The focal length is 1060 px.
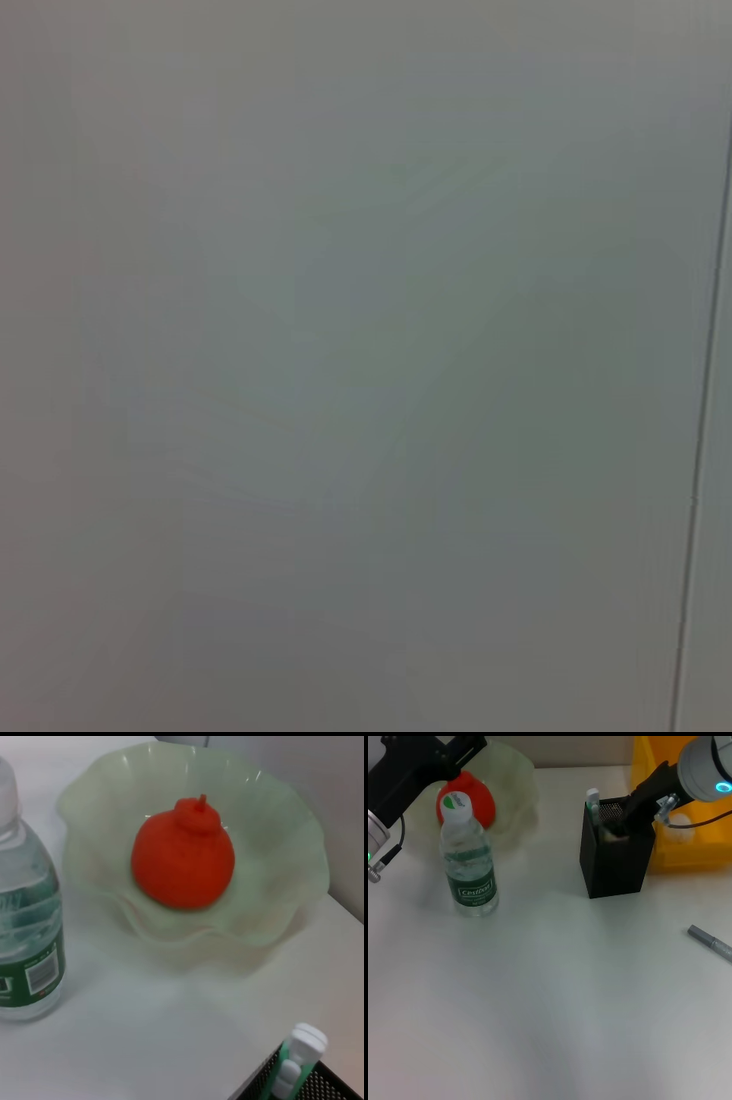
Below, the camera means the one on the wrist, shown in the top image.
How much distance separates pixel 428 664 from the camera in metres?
0.405

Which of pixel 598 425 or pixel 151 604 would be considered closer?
pixel 151 604

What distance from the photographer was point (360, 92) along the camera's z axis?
39.9cm

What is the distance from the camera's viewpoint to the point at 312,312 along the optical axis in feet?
1.259

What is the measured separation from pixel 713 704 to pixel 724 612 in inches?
1.70

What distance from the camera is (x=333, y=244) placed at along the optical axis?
390 mm

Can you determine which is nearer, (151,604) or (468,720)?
(151,604)

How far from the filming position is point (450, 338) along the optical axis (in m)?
0.421

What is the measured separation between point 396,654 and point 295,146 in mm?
190

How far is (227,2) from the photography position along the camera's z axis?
366 millimetres

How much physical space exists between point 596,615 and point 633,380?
10.7cm

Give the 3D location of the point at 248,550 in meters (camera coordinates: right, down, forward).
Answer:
(-0.040, 0.063, 0.364)

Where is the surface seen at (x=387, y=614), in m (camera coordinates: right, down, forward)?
(0.008, 0.093, 0.396)

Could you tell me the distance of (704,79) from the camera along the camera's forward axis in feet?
1.740

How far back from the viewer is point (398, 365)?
0.405m

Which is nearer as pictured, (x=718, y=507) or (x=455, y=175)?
(x=455, y=175)

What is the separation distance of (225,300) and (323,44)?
10.3 centimetres

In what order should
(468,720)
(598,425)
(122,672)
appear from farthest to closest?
(598,425) → (468,720) → (122,672)

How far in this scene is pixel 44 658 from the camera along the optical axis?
0.326 meters

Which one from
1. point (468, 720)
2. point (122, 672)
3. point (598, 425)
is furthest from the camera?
point (598, 425)

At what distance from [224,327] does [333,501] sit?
0.248 feet

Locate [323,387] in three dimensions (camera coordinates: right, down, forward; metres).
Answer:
(-0.015, 0.008, 0.385)

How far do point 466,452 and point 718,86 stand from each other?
0.826ft
